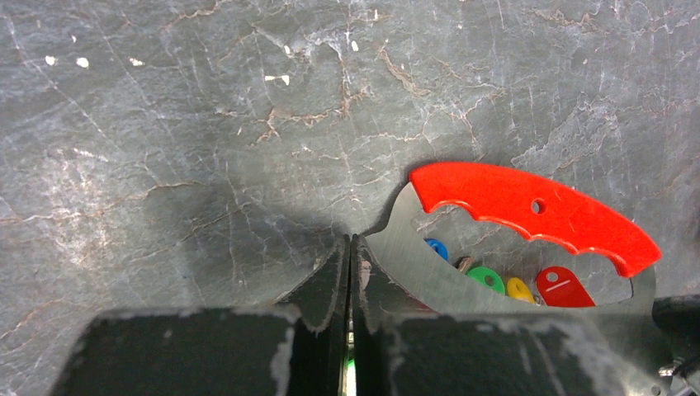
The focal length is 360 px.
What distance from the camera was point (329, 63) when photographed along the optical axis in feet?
0.448

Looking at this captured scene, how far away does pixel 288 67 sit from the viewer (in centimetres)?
13.0

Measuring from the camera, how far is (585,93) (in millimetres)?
208

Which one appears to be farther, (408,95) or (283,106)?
(408,95)

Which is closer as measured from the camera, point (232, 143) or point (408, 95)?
point (232, 143)

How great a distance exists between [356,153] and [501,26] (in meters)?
0.098

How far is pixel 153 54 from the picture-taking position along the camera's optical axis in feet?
0.364

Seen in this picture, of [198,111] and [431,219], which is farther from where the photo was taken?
[431,219]

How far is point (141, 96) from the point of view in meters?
0.112

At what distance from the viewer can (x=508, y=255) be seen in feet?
0.662

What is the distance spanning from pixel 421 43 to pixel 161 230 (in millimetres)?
127

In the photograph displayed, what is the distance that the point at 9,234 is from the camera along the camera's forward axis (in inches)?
4.05

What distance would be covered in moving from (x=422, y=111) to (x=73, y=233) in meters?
0.137

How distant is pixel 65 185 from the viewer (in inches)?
4.20

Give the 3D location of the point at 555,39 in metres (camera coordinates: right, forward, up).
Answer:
(0.107, 0.189, 0.086)

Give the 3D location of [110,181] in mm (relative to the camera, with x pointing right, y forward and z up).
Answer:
(-78, 112, 5)

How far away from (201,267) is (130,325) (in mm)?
103

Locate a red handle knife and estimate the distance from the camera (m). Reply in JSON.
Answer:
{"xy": [528, 210], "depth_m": 0.159}
